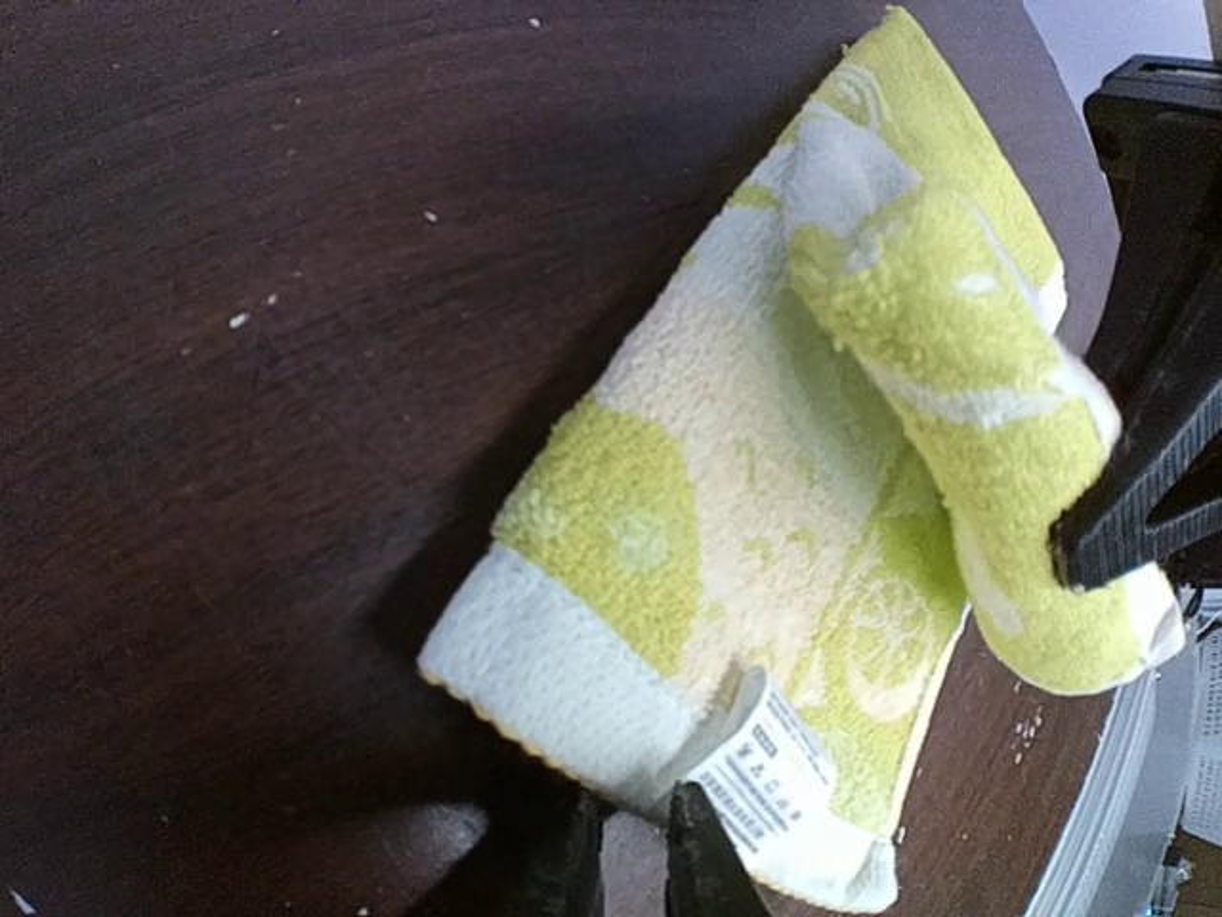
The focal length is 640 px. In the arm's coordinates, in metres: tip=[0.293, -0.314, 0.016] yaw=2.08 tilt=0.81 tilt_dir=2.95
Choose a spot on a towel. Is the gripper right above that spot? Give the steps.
Towel: pixel (837, 440)
Spot straight below the gripper: (634, 810)
Error right in the image ≈ 0.042 m
Error up in the image ≈ 0.063 m
Image right, in the arm's axes = (cos(yaw), sin(yaw)) = (cos(2.08), sin(2.08)) = (-0.487, 0.873)
Image up, in the arm's axes = (-sin(yaw), cos(yaw)) = (-0.873, -0.487)
Move = error right * image right + error up * image up = 0.042 * (-0.487, 0.873) + 0.063 * (-0.873, -0.487) = (-0.075, 0.006) m
New position = tip + move = (0.293, -0.314) + (-0.075, 0.006) = (0.218, -0.308) m
Length of the move = sqrt((-0.075)^2 + 0.006^2) = 0.075 m
Lined up (within 0.02 m)? 0.075 >= 0.02, so no
